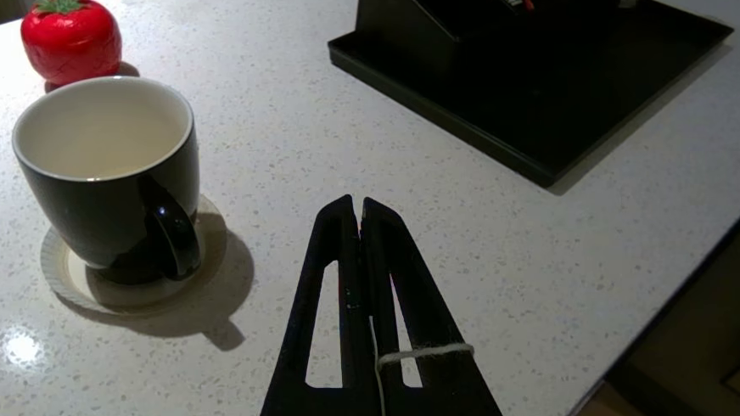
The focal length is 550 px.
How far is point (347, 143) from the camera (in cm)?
44.0
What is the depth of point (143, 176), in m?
0.27
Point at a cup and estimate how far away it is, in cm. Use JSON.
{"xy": [103, 136], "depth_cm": 31.0}
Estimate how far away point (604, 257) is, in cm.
36.2
